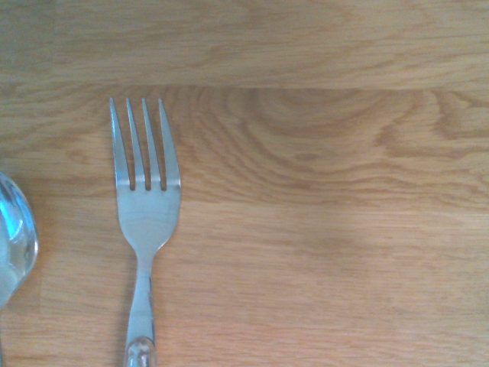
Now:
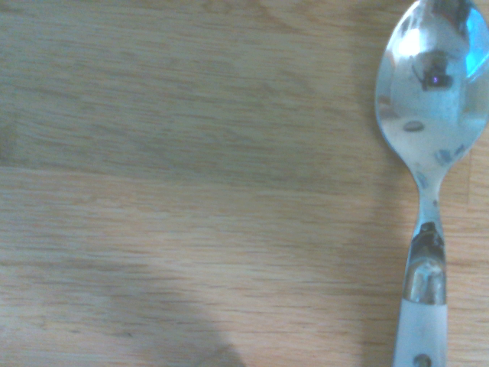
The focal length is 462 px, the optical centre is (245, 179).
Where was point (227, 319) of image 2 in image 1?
out of view
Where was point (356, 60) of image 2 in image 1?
out of view
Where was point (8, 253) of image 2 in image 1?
out of view
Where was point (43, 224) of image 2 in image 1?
out of view
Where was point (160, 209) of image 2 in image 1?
out of view
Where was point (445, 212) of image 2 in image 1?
[23, 320]
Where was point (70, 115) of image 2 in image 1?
out of view
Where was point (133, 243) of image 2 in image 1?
out of view
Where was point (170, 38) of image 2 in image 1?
out of view
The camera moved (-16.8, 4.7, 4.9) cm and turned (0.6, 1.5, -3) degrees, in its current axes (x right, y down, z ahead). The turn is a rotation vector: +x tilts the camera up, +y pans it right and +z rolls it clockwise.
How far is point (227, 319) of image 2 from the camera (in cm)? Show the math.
In image 1: out of view, so can't triangulate
Depth ≈ 14.9 cm
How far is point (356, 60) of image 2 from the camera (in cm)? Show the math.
In image 1: out of view, so can't triangulate
Depth ≈ 15.1 cm
